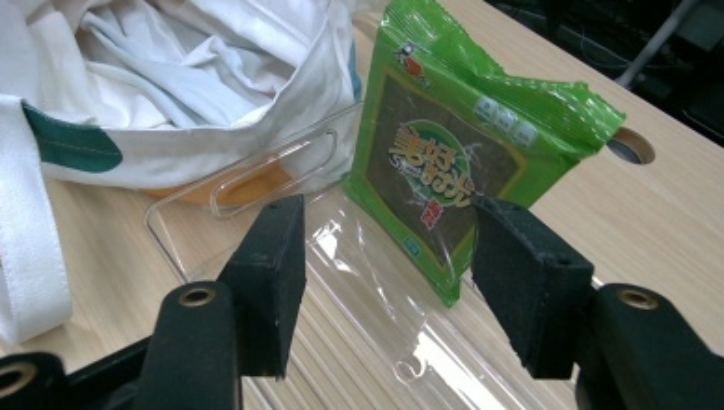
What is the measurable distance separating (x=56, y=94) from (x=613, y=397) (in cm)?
36.8

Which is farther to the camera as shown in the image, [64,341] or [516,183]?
[64,341]

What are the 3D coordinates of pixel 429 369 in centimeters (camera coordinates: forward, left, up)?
(24.0, -3.9, -9.7)

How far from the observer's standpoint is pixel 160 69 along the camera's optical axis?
31.1 centimetres

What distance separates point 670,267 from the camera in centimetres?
31.0

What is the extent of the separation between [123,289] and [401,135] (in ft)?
0.62

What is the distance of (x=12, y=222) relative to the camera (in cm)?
19.2

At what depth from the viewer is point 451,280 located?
24.6 cm

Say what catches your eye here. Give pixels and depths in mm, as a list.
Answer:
- snack pack [455,155]: 202 mm
- tray [352,286]: 263 mm

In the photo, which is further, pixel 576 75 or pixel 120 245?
pixel 576 75

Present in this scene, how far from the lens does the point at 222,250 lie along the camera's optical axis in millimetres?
264

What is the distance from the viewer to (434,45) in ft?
0.61

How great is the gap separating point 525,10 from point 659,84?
0.60 metres

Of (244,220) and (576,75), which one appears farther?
(576,75)

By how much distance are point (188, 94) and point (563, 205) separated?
0.31 metres

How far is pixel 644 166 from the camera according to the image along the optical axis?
0.37 m

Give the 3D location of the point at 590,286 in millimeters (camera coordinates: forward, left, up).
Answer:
(72, -40, -14)

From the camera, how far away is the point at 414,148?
222 millimetres
